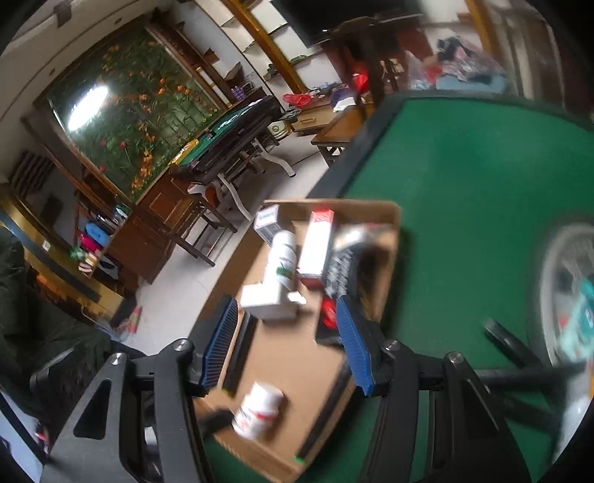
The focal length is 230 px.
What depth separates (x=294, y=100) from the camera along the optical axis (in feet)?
6.93

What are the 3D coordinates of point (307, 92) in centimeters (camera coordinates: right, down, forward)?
(25.3, -172.6, 217.8)

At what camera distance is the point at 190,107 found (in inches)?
89.82

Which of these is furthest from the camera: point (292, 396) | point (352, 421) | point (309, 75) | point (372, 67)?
point (309, 75)

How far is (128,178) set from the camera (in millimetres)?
2031

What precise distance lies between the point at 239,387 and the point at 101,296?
273.3cm

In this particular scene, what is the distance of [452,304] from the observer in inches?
6.45

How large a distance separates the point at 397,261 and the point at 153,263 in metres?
2.63

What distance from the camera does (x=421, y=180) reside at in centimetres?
26.4

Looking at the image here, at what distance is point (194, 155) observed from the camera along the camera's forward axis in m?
1.41

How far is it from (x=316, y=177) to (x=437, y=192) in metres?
1.55

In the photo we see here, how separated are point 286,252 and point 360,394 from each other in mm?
170

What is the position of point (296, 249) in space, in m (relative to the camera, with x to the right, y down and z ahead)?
(0.014, 0.007, 0.291)

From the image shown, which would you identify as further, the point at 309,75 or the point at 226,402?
the point at 309,75

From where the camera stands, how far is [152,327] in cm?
172.2

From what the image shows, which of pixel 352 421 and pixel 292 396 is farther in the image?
pixel 292 396

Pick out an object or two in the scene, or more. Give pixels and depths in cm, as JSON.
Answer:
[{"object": "white adapter", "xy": [267, 300], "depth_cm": 22.1}]

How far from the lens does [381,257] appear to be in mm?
209
